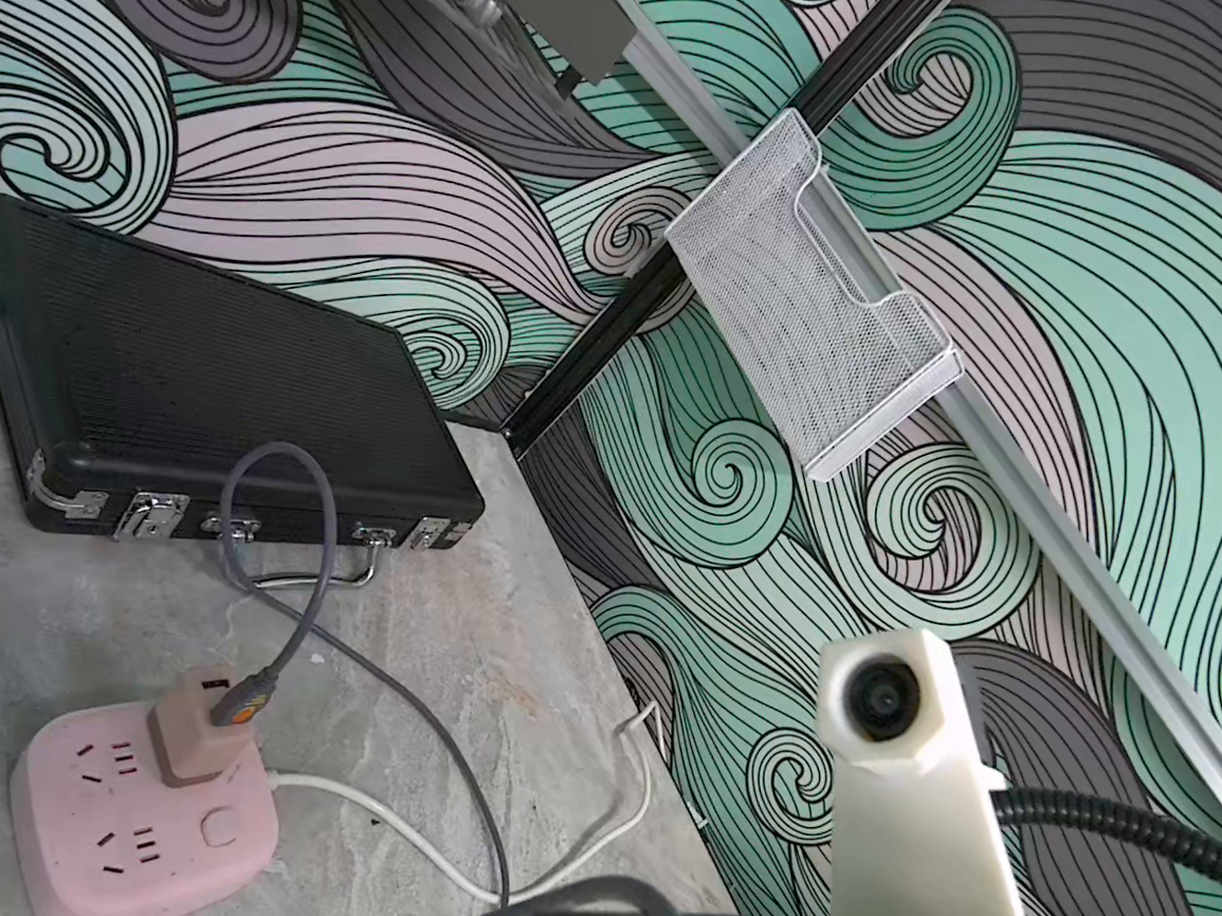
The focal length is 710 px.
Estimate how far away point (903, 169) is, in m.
0.665
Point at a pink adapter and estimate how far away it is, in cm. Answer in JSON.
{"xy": [145, 827], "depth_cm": 33.4}
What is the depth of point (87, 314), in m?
0.426
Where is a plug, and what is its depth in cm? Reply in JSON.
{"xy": [201, 748], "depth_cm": 33.5}
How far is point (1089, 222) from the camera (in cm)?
58.8
